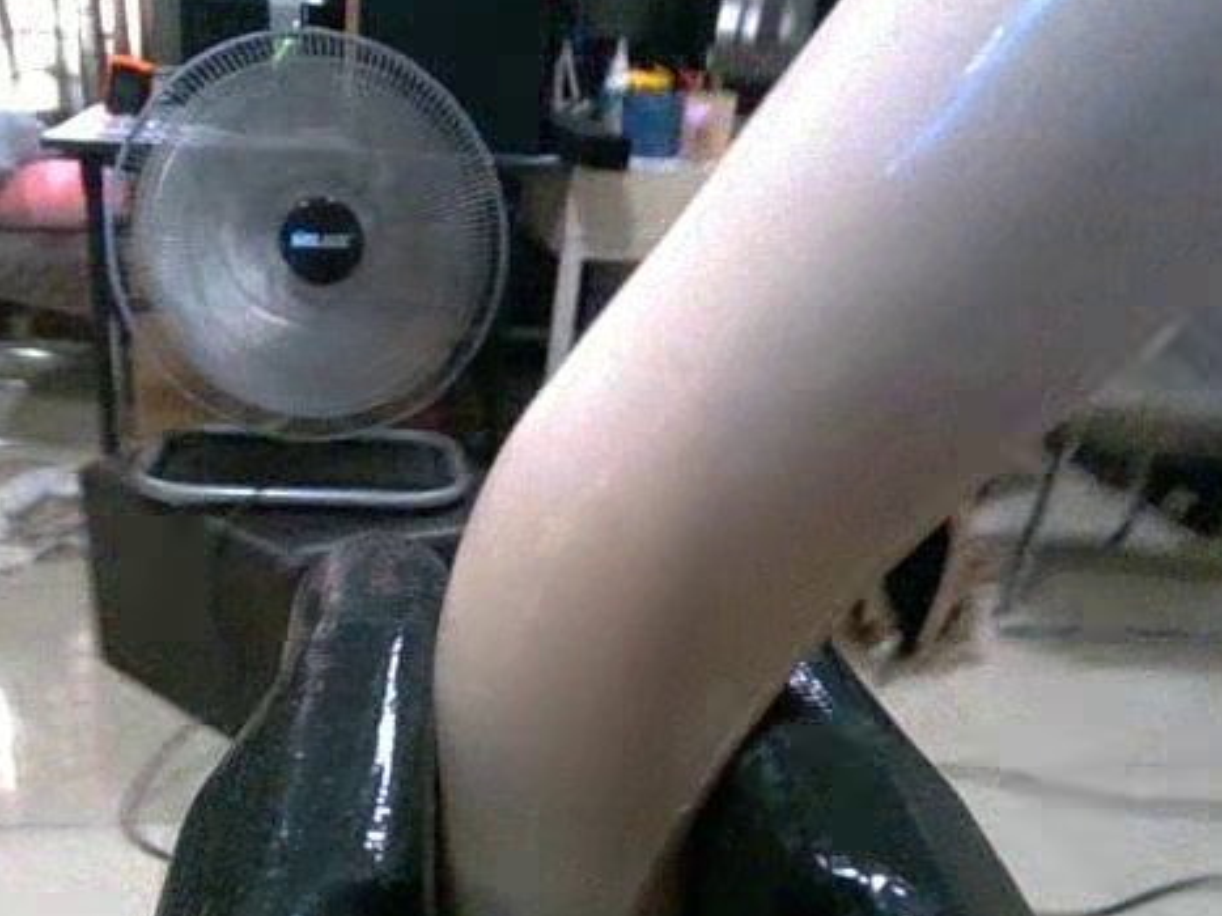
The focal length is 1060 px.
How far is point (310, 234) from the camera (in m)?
1.103
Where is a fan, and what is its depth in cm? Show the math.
Location: (307, 252)
Endpoints: (111, 266), (503, 266)
Size in pixels = 503 - 111 = 392 px
Real size: about 42.0 cm
Distance = focal length * real size / size in pixels = 1060 * 42.0 / 392 = 113.6 cm
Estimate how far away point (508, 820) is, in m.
0.066
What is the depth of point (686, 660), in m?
0.061
